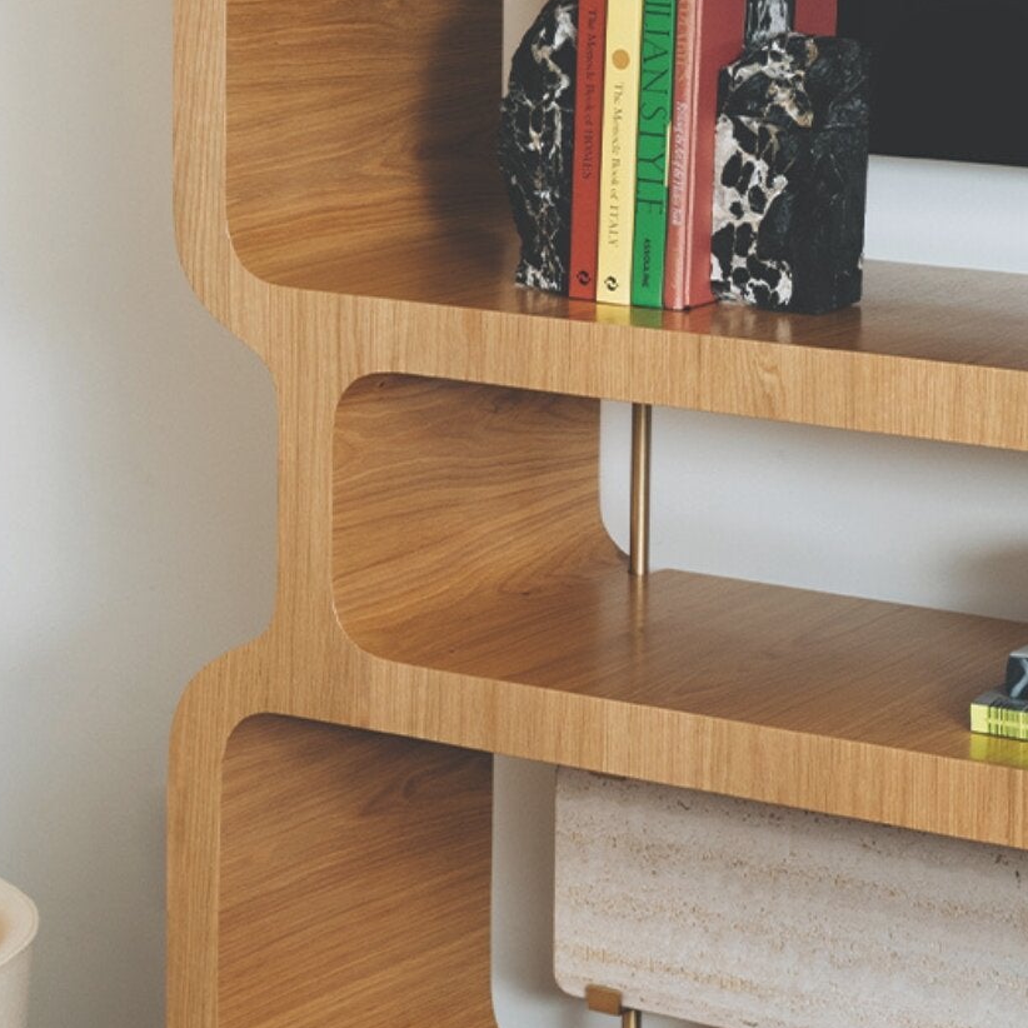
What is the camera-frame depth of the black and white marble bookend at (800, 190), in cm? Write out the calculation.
Edge pixels: (796, 33), (784, 311)
Physical size parallel to the image plane ≈ 15.4 cm
Size in pixels = √((796 − 784)² + (311 − 33)²) = 278 px
Focal length ≈ 2760 px
Distance = focal length × physical size ÷ size in pixels = 2760 × 15.4 ÷ 278 = 152.9 cm
